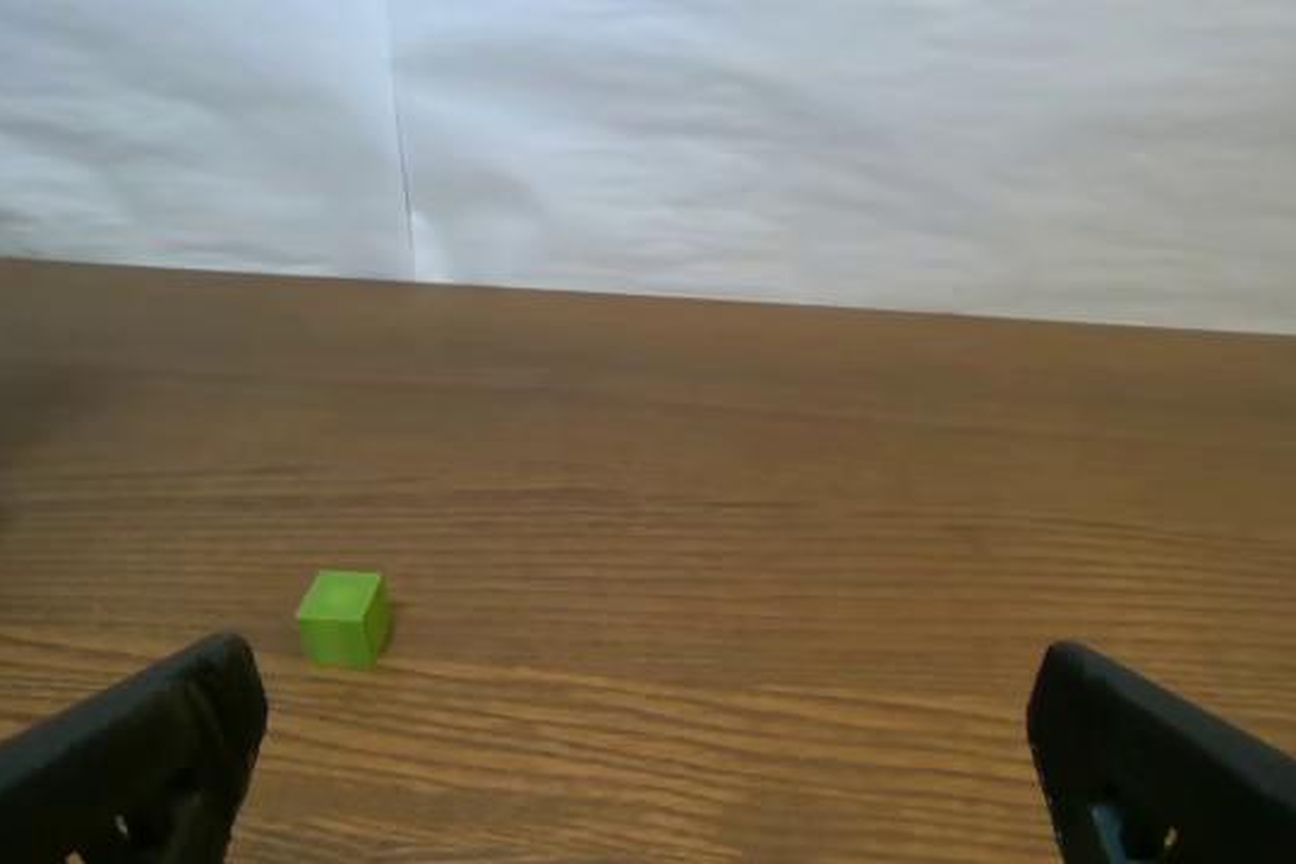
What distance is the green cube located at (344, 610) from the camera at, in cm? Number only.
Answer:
30.5
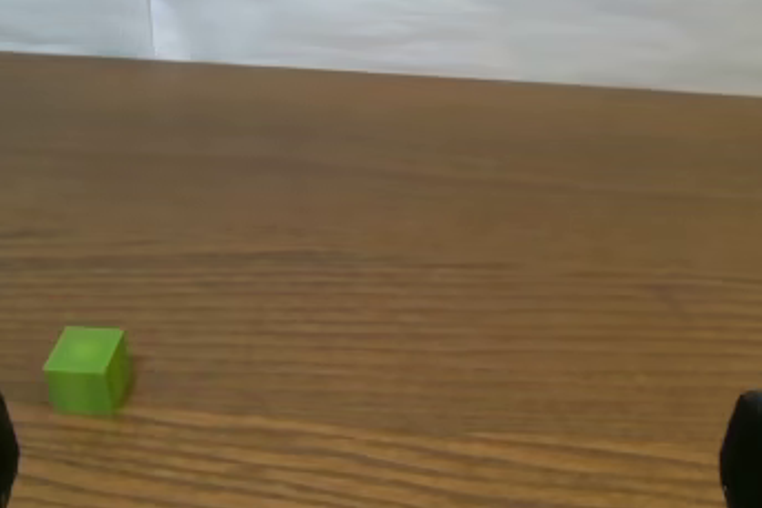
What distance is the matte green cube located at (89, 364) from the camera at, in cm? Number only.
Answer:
30.4
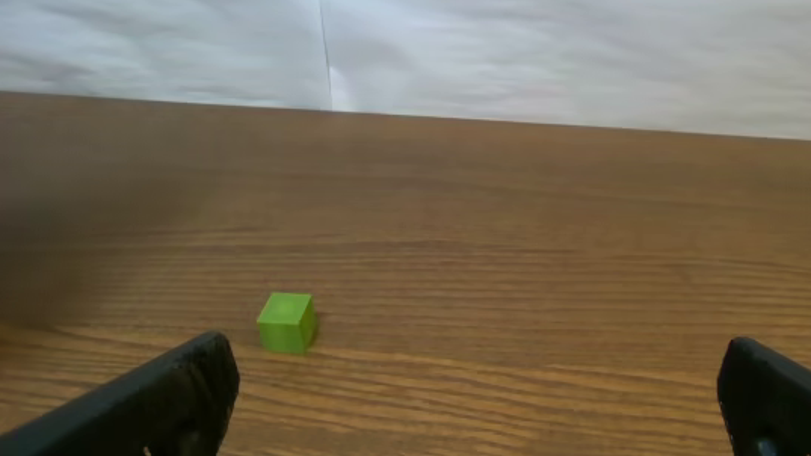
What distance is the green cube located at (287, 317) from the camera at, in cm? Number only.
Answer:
30.5
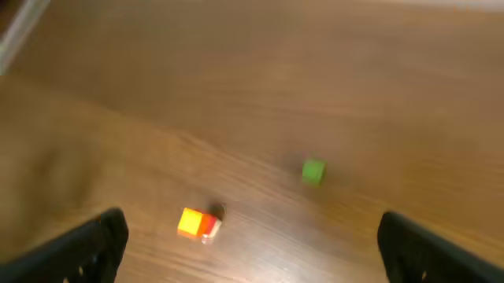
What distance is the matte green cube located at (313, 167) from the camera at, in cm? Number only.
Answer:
36.3
